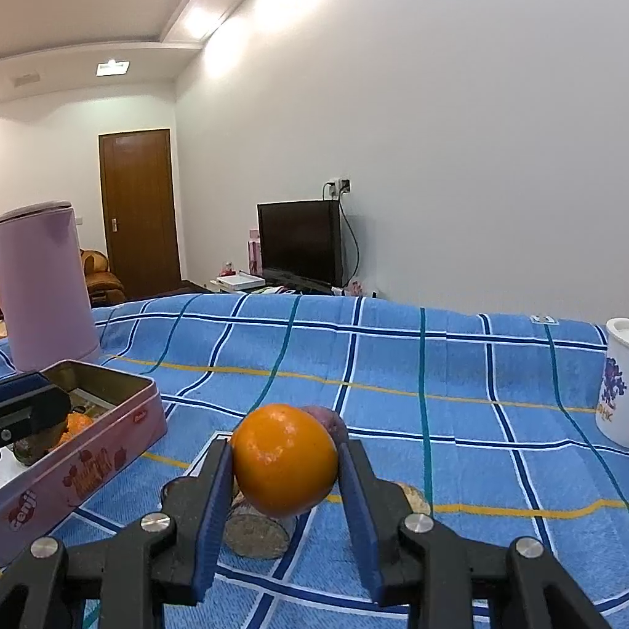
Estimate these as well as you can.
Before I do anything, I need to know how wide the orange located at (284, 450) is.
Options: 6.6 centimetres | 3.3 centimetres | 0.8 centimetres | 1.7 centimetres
3.3 centimetres
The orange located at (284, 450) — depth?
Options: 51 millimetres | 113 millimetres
113 millimetres
